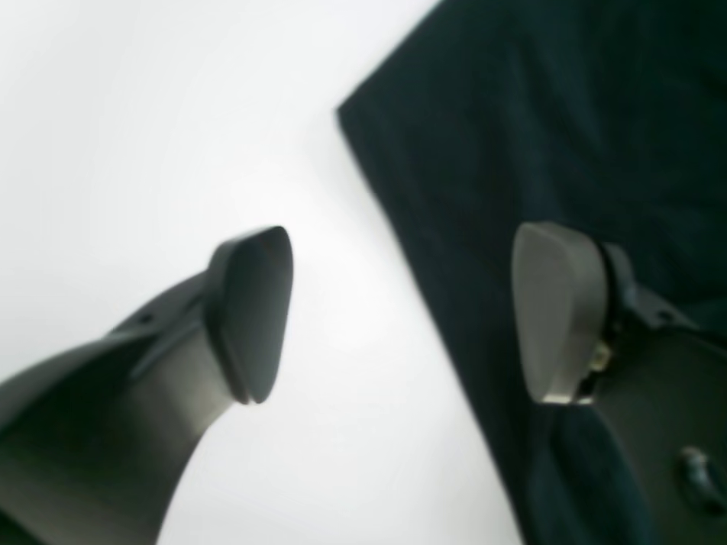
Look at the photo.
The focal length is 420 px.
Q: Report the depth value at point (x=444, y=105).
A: Approximately 18.5 centimetres.
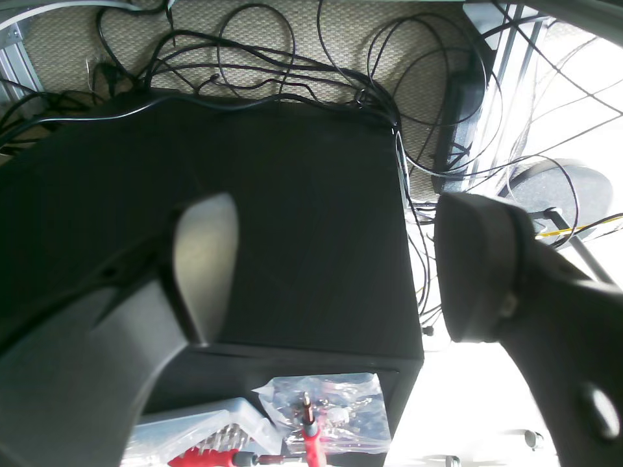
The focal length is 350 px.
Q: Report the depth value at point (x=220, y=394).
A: Approximately 29.3 centimetres.
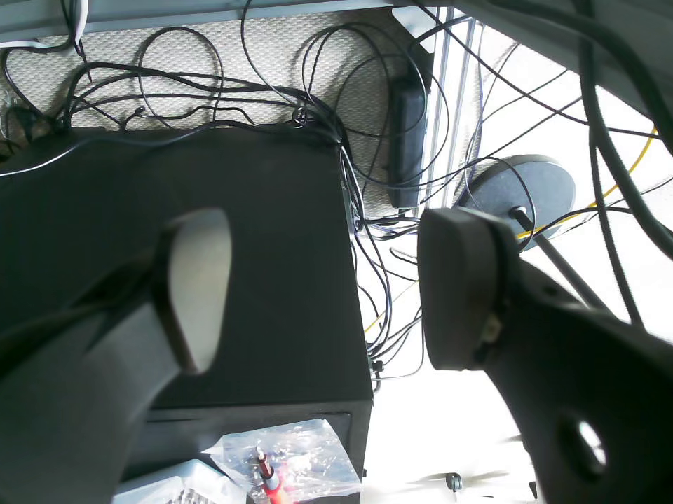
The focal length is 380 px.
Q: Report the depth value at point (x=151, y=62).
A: Approximately 48.3 centimetres.
